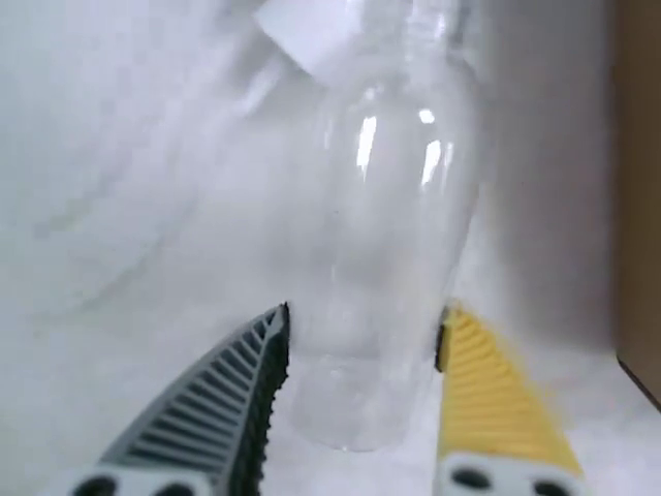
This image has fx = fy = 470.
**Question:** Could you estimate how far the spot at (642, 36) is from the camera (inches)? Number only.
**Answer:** 4.1

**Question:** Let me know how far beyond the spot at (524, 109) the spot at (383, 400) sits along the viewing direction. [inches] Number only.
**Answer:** 1.4

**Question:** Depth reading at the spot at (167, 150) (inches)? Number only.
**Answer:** 5.3

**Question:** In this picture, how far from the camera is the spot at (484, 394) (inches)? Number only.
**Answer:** 3.7

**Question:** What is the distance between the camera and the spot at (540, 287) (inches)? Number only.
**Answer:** 5.7

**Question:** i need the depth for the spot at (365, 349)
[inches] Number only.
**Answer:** 5.7

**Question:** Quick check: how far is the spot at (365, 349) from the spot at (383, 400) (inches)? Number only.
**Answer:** 1.0

